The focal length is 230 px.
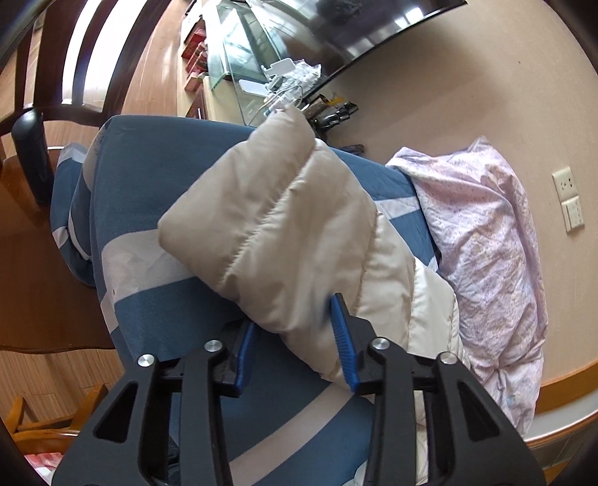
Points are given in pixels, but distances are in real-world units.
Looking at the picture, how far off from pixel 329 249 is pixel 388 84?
0.77 meters

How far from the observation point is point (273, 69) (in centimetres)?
54.1

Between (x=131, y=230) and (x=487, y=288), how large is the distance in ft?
1.84

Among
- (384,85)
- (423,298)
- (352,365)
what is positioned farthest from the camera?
(384,85)

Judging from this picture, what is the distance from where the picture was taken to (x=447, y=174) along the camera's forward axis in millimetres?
400

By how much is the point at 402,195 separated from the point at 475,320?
320mm

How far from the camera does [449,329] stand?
0.22m

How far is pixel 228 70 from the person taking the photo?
1.831 ft

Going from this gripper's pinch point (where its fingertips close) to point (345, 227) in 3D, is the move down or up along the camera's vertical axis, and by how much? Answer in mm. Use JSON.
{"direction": "up", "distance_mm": 45}

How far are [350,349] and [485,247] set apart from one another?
1.542 feet

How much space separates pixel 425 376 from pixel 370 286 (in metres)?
0.10

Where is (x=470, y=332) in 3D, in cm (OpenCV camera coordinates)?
(38.2, 19.9, 37.7)

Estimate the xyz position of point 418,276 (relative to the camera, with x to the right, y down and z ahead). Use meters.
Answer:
(0.139, 0.039, 0.238)

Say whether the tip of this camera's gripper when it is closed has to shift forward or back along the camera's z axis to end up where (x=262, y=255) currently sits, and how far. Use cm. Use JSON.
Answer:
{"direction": "back", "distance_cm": 3.4}

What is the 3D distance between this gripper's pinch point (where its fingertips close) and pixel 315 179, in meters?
0.07

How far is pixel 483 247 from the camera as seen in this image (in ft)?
1.20

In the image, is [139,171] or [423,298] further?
[423,298]

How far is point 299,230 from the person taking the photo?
0.12 m

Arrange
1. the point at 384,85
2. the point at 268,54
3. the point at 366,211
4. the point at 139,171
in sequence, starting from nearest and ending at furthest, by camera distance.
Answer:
the point at 139,171
the point at 366,211
the point at 384,85
the point at 268,54

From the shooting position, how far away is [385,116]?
64.2 cm

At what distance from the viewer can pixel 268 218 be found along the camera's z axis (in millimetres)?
105

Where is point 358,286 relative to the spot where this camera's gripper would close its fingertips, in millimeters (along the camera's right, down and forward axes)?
(42, -5, 24)

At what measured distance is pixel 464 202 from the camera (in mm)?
394

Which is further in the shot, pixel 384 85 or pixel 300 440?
pixel 384 85

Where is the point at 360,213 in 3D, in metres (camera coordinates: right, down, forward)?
(0.047, -0.022, 0.166)

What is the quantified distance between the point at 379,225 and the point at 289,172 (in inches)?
4.46
